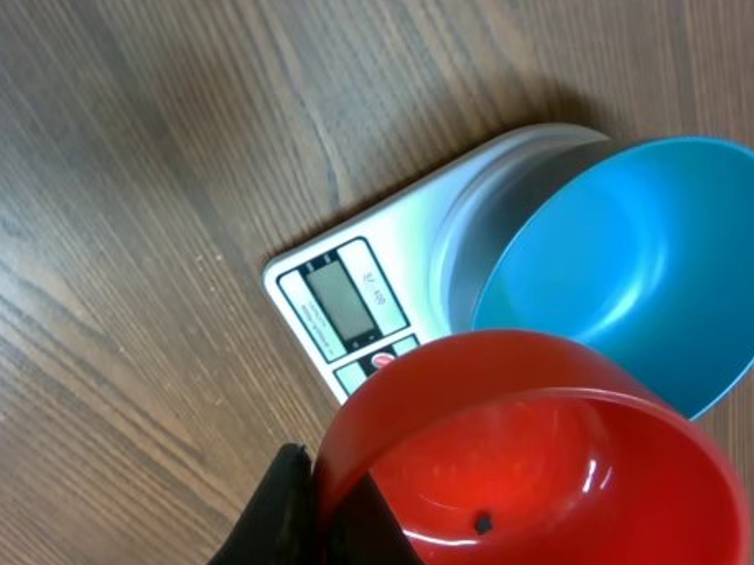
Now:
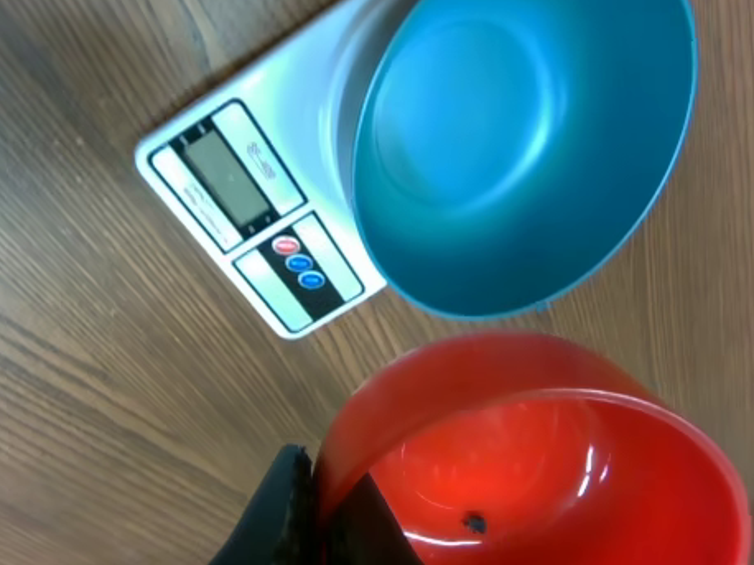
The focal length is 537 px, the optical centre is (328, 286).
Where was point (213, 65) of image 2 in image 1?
[342, 202]
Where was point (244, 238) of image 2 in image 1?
[348, 351]
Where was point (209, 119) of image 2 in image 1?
[335, 251]
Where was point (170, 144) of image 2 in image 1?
[298, 268]
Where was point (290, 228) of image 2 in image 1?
[390, 346]
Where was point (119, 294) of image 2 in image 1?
[227, 386]
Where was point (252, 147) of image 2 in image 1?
[368, 277]
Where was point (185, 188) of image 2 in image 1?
[303, 305]
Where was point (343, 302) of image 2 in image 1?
hidden
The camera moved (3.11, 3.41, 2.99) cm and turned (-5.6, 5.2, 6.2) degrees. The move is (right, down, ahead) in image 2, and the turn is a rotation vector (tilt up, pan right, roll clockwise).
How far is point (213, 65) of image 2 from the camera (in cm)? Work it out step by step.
In image 1: (342, 202)
Lens distortion: small
Without the rotation = (342, 202) rotated by (5.6, -5.2, -6.2) degrees = (281, 149)
Disparity in y = 149 - 65 = 84 px
Pixels from centre = 149 - 286 = -137 px
Depth = (focal length × move down - pixels from centre × move ahead) / disparity = (537 × 3.41 - (-137) × 2.99) / 84 = (1831.17 - (-409.63)) / 84 = 2240.8 / 84 = 26.7 cm
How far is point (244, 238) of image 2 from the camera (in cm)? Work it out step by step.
In image 1: (348, 351)
Lens distortion: small
Without the rotation = (348, 351) rotated by (5.6, -5.2, -6.2) degrees = (303, 298)
Disparity in y = 298 - 238 = 60 px
Pixels from centre = 298 - 286 = 12 px
Depth = (focal length × move down - pixels from centre × move ahead) / disparity = (537 × 3.41 - 12 × 2.99) / 60 = (1831.17 - 35.88) / 60 = 1795.29 / 60 = 29.9 cm
